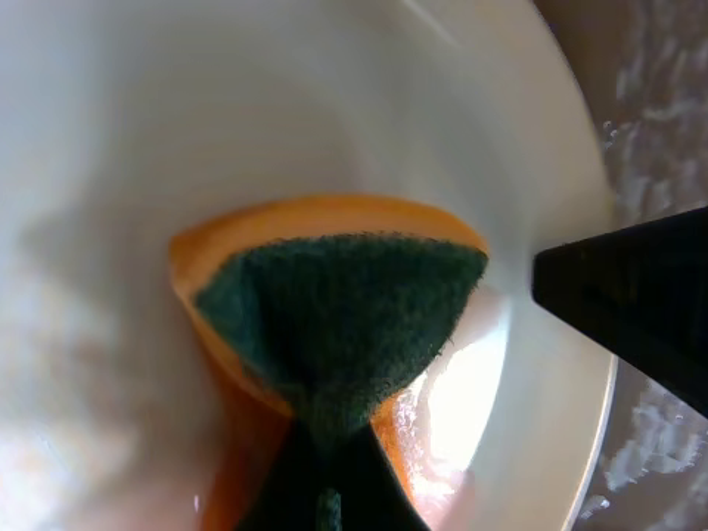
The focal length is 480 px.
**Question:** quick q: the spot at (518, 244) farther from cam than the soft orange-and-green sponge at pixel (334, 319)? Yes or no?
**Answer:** yes

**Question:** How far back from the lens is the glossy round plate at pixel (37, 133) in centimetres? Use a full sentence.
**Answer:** The distance between the camera and the glossy round plate at pixel (37, 133) comes out to 8.3 cm.

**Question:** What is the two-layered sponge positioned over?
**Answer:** The sponge is positioned over a white plate.

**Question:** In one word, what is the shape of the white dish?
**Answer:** Round

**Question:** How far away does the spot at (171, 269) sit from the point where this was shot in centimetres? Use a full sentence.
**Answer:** The spot at (171, 269) appears at a camera distance of 9.5 cm.

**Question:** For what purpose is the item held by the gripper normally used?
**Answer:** Scrubbing and cleaning dishes

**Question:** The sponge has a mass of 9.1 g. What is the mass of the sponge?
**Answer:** The mass of the sponge is 9.1 g.

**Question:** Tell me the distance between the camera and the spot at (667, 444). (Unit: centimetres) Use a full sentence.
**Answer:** The spot at (667, 444) lies at roughly 18.8 cm from the camera.

